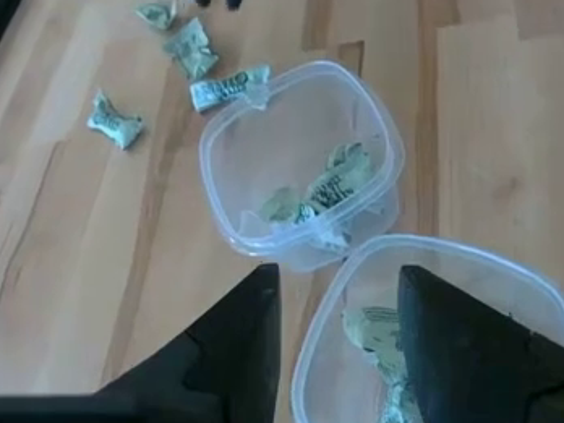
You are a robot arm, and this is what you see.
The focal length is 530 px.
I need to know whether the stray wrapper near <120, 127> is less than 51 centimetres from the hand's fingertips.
Yes
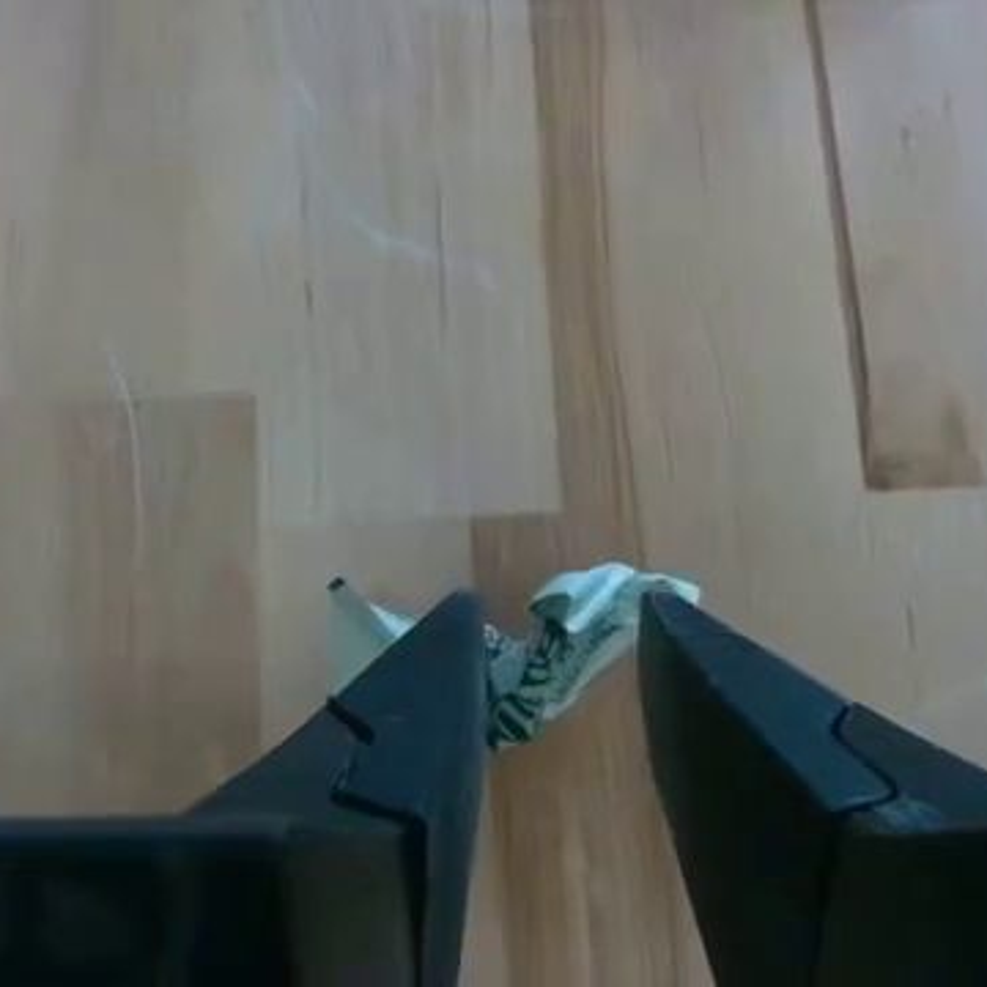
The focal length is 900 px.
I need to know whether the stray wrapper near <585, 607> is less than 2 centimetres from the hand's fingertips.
Yes
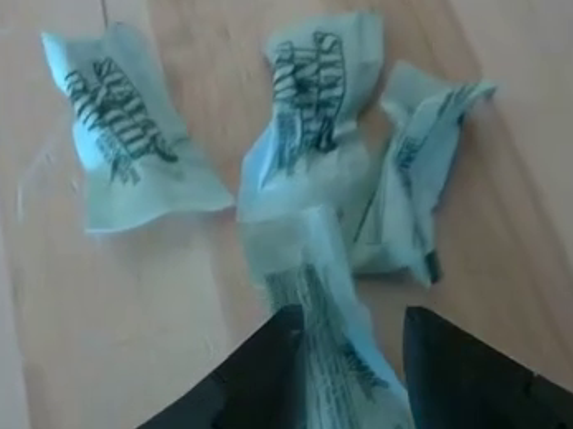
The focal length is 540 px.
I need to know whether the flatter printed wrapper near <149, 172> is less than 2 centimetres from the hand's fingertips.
No
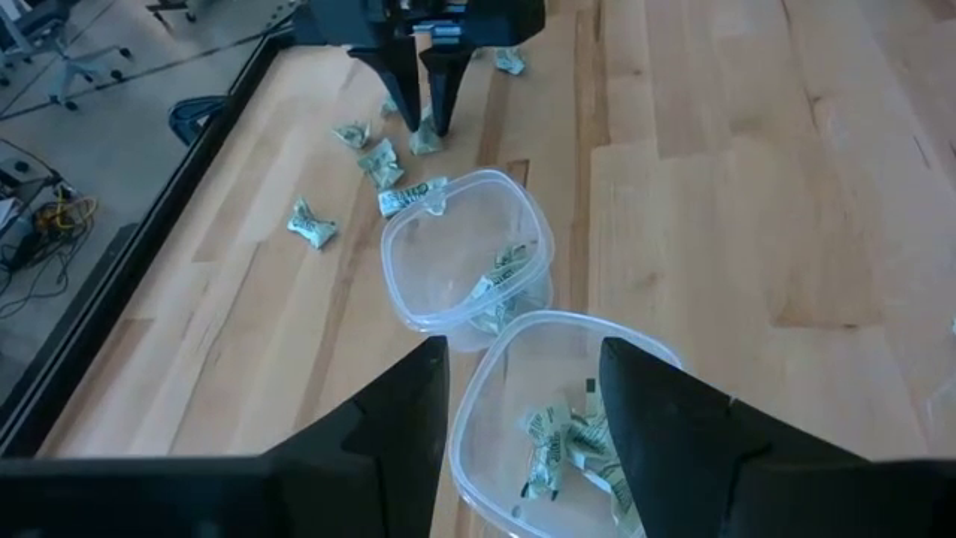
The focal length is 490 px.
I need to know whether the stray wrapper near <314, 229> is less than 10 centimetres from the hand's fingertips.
No
